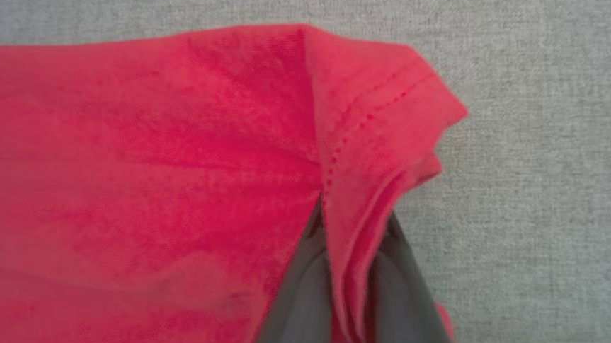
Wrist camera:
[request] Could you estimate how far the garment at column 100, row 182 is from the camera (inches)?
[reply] The garment at column 100, row 182 sits about 5.3 in away.
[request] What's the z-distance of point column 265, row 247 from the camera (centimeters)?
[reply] About 12.1 cm.
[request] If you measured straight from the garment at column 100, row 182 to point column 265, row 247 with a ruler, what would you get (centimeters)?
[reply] Approximately 6.7 cm.
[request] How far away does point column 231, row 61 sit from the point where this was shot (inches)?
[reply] I'd estimate 4.8 in.
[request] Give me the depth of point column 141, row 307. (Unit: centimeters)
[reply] Approximately 13.5 cm.
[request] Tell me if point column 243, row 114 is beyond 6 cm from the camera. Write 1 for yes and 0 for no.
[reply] 1
